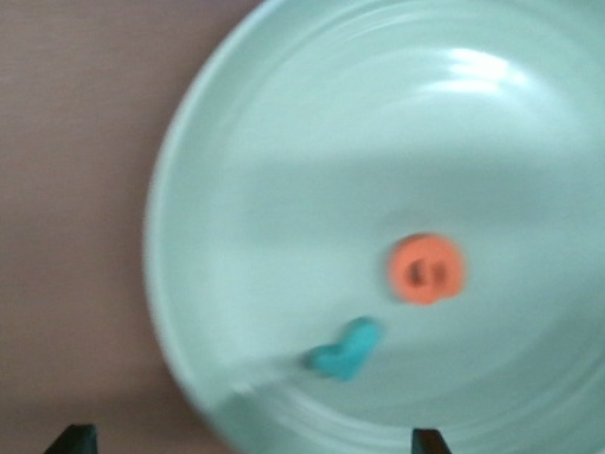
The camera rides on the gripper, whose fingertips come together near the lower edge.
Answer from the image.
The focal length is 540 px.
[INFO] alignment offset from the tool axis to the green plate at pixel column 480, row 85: 3 in to the right, 4 in up.
